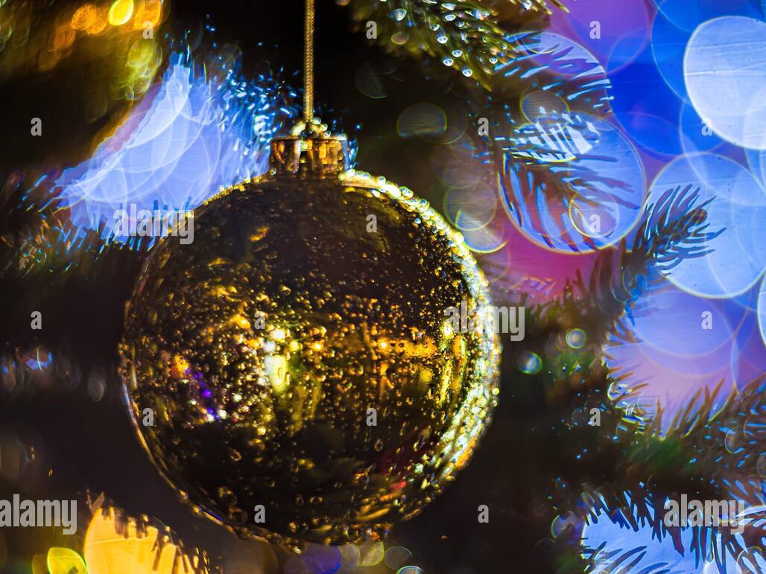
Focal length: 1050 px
Looking at the picture, what's the actual width of the gold christmas ball at x=312, y=351? A rough figure will do.
around 81 mm

Estimate the ornament metal cap's real width, not how big it looks in the image. A rough figure will do.
around 16 mm

